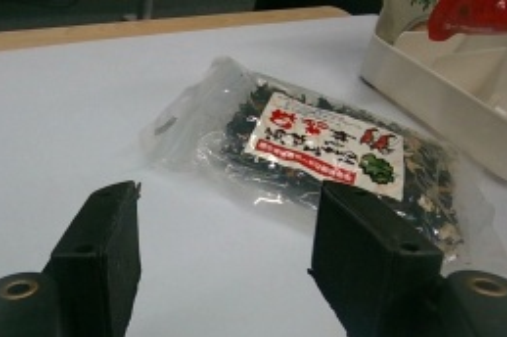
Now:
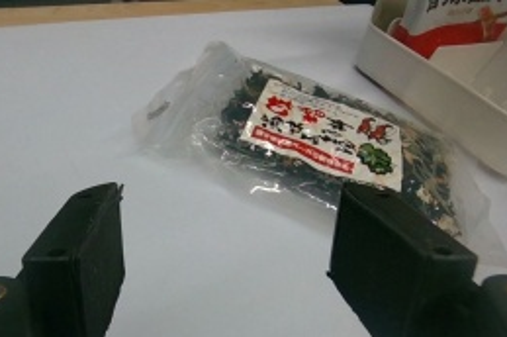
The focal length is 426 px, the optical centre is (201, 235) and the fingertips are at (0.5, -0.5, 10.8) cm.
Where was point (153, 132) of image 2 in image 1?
[160, 146]
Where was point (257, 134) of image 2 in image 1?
[260, 146]
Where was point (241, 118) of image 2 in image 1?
[245, 132]
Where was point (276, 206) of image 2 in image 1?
[279, 217]
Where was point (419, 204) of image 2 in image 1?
[421, 213]
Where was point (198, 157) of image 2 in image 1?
[203, 170]
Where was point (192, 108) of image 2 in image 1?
[198, 123]
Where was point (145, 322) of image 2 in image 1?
[156, 328]
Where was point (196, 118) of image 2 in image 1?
[202, 132]
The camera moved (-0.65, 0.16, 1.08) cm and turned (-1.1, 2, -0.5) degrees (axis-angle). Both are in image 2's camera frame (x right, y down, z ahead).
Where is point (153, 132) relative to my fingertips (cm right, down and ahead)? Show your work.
Same point in image 1: (160, 146)
Lens distortion: small
With the camera's turn undone = (160, 146) rotated by (1.1, -2, 0.5) degrees = (146, 137)
Parallax in x = 146 - 153 = -7 px, too small to triangulate
Estimated depth ≈ 31.0 cm
Right of the camera = (x - centre x) × depth / focal length = (153 - 201) × 31.0 / 426 = -3.5 cm
Down from the camera = (y - centre y) × depth / focal length = (132 - 235) × 31.0 / 426 = -7.5 cm
Offset = (right, down, depth) - fingertips = (-3.5, -7.5, 31.0) - (0.5, -0.5, 10.8) = (-4.0, -7.0, 20.2) cm
If I closed now, would that point be between the fingertips? no
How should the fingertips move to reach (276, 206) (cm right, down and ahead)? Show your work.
Same point in image 1: (279, 217)
Lens distortion: small
With the camera's turn undone = (279, 217) rotated by (1.1, -2, 0.5) degrees = (264, 210)
Parallax in x = 264 - 276 = -12 px
Pixels from centre = 264 - 201 = 63 px
Depth = (focal length × move right - pixels from centre × move ahead) / parallax = (426 × (-0.65) - 63 × 1.08) / (-12) = (-276.9 - 68.04) / (-12) = -344.94 / (-12) = 28.7 cm
Right of the camera = (x - centre x) × depth / focal length = (276 - 201) × 28.7 / 426 = 5.1 cm
Down from the camera = (y - centre y) × depth / focal length = (206 - 235) × 28.7 / 426 = -2.0 cm
Offset = (right, down, depth) - fingertips = (5.1, -2.0, 28.7) - (0.5, -0.5, 10.8) = (4.6, -1.5, 17.9) cm
If I closed now, would that point be between the fingertips? no
